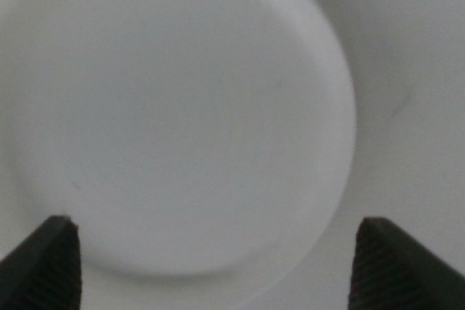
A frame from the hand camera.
Q1. How far forward is the white bowl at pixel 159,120, measured from the fingertips along where the gripper points?
A1. 16.5 cm along the approach axis.

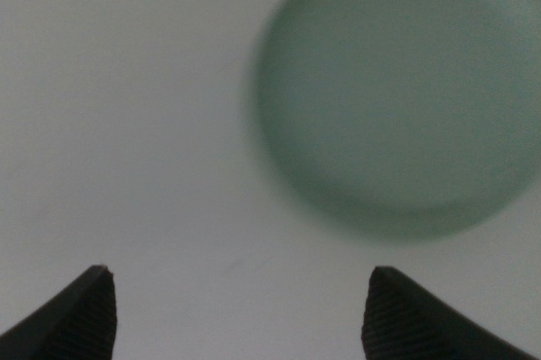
Q2. How far forward is the mint green bowl at pixel 396,107, measured from the fingertips along where the gripper points?
A2. 18.2 cm along the approach axis.

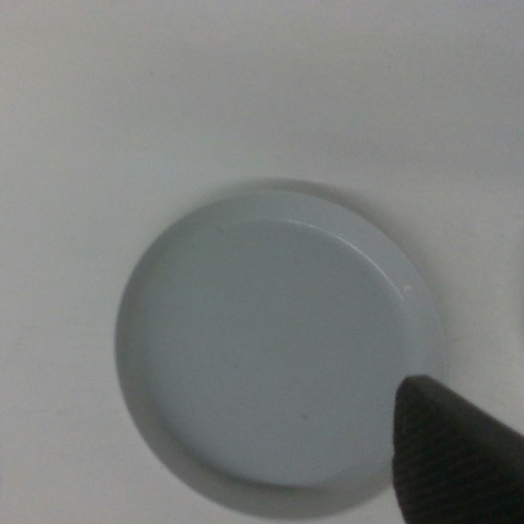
Q3. How far forward is the grey-blue bowl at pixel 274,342, measured from the fingertips along where the gripper points?
A3. 23.1 cm along the approach axis.

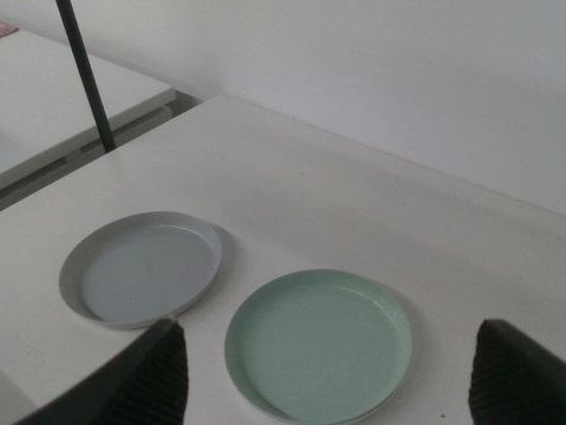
Q4. How far forward is the green bowl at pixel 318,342, measured from the fingertips along where the gripper points?
A4. 36.2 cm along the approach axis.

